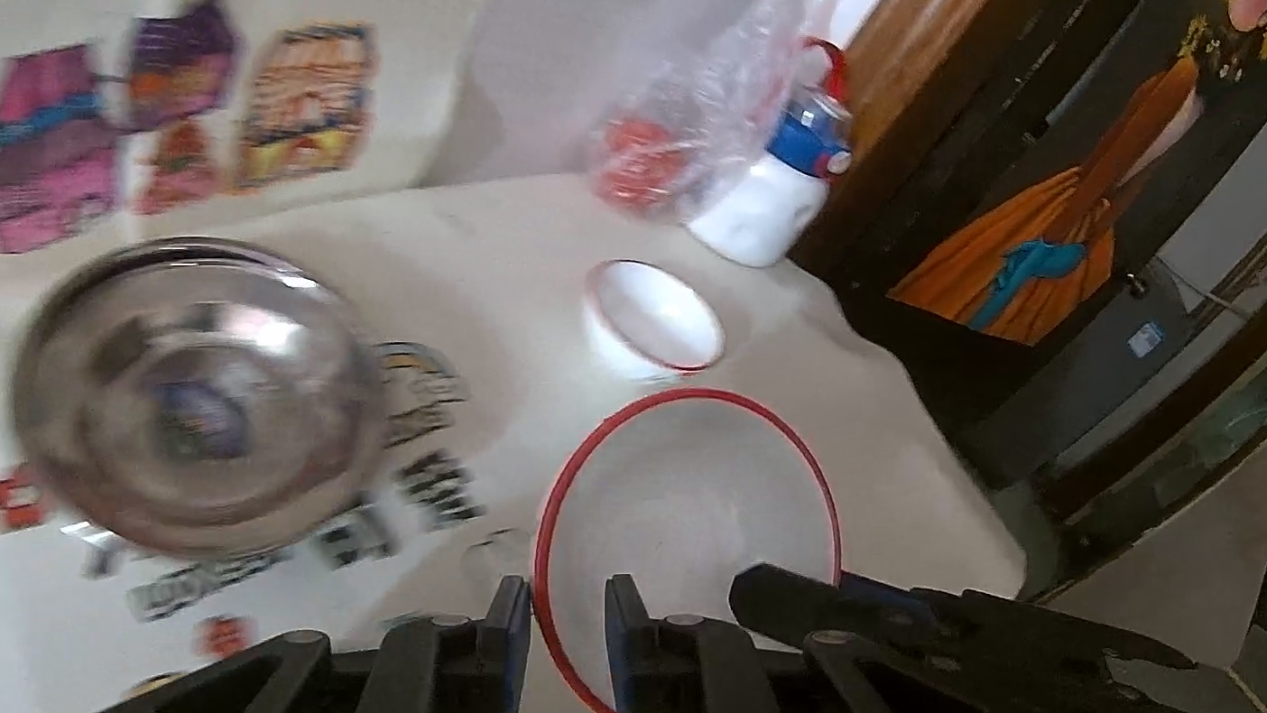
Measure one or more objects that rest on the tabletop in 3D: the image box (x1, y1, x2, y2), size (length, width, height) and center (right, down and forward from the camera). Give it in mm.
1. metal bowl: [11, 238, 385, 560], [166, 148, 32], [-179, 12, 239] mm

